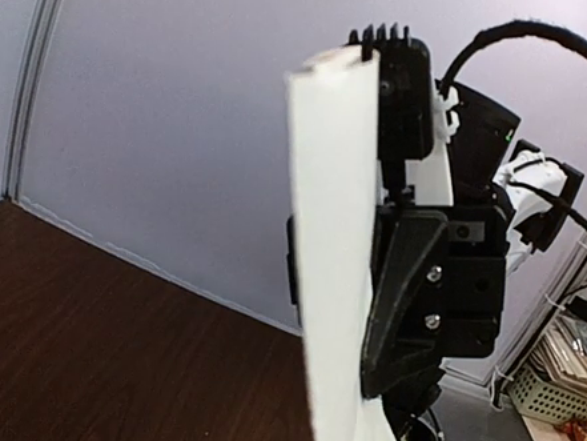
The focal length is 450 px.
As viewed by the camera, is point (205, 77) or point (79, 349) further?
point (205, 77)

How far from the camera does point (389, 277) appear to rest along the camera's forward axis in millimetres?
150

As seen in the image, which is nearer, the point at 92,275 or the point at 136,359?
the point at 136,359

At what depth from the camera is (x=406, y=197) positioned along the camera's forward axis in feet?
0.637

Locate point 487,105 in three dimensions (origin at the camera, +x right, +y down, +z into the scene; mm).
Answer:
(108, -66, 230)

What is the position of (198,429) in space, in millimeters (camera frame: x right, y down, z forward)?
(-115, 241, 478)

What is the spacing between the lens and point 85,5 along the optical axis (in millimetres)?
665

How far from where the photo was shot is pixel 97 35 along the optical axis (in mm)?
678

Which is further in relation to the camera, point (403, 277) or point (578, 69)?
point (578, 69)

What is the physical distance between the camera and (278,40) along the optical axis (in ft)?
2.091

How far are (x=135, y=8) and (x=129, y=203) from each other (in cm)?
33.1

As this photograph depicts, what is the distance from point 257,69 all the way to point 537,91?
0.426 m

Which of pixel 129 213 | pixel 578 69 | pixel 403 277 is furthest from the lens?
pixel 129 213

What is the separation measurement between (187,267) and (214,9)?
430 millimetres

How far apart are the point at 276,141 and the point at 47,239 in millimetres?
420

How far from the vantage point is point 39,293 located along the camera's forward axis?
1.870ft

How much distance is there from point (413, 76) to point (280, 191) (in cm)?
55.2

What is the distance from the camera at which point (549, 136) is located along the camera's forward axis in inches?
23.85

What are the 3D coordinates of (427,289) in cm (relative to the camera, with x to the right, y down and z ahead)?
(5.4, 2.8, 17.3)

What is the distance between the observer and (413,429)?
1.931 ft

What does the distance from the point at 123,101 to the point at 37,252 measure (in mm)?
281

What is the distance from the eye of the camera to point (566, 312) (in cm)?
77.0

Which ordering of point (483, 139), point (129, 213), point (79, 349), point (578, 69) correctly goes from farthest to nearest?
point (129, 213)
point (578, 69)
point (79, 349)
point (483, 139)
